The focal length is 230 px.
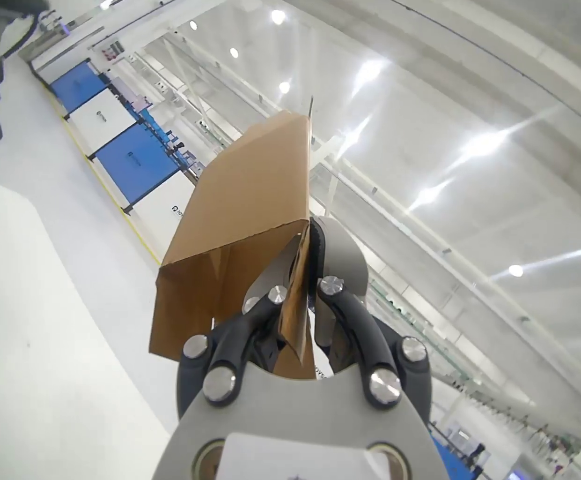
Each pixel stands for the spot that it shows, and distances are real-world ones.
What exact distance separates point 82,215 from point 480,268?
246.98 inches

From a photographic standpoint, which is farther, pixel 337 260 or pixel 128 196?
pixel 128 196

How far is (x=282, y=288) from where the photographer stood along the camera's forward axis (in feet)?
0.297

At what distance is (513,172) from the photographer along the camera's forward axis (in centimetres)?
295.9

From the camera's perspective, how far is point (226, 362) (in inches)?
2.53

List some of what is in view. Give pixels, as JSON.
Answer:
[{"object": "brown carton", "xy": [246, 206]}]

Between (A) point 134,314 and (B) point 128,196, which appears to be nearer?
(A) point 134,314

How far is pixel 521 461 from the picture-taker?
3554 millimetres

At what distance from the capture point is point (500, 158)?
298.0cm

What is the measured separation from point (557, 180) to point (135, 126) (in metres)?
6.785

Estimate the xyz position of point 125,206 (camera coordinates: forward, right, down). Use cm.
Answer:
(381.6, -278.0, -57.0)

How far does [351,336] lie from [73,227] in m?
3.087

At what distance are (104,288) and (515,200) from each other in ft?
17.418

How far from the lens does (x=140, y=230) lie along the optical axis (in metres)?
3.675

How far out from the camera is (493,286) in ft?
12.929

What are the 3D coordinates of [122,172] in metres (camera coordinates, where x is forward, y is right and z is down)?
(3.885, -2.903, -1.184)

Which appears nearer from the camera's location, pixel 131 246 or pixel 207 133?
pixel 131 246

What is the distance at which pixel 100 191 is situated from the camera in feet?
11.767
